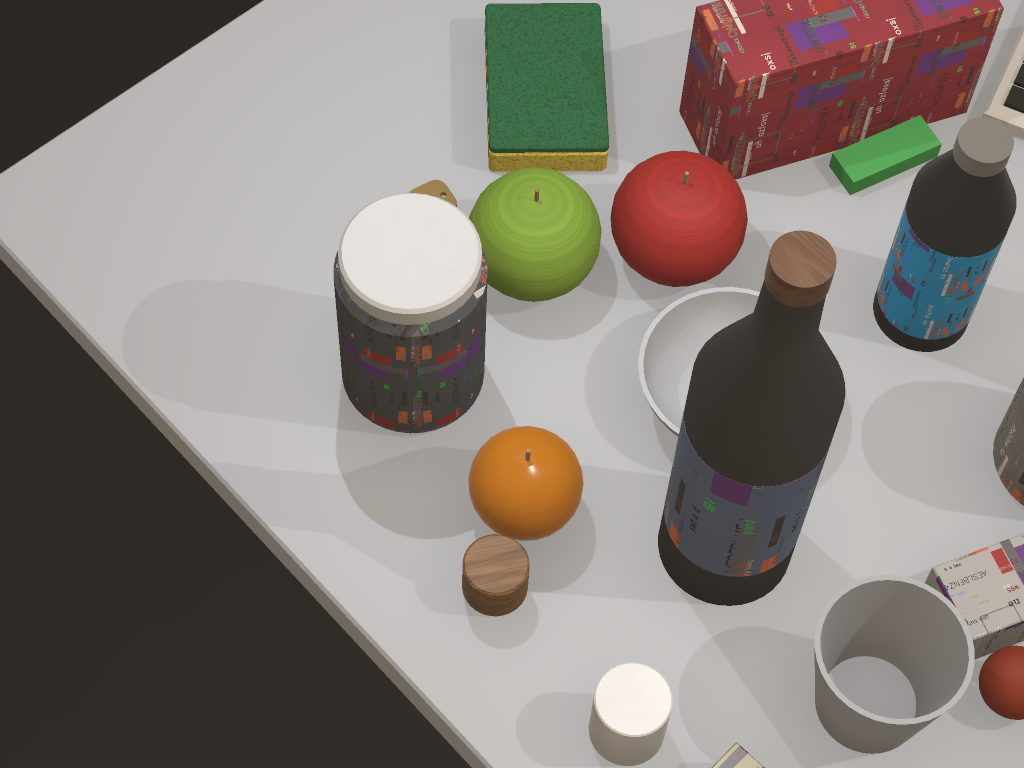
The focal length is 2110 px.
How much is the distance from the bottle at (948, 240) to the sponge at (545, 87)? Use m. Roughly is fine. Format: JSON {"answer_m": 0.29}
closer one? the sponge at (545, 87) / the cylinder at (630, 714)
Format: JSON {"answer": "cylinder"}
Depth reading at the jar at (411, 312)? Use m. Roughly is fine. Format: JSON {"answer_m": 1.11}
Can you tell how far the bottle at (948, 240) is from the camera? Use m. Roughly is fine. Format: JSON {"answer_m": 1.16}
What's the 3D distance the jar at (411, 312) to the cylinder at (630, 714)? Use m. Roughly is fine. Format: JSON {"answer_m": 0.24}
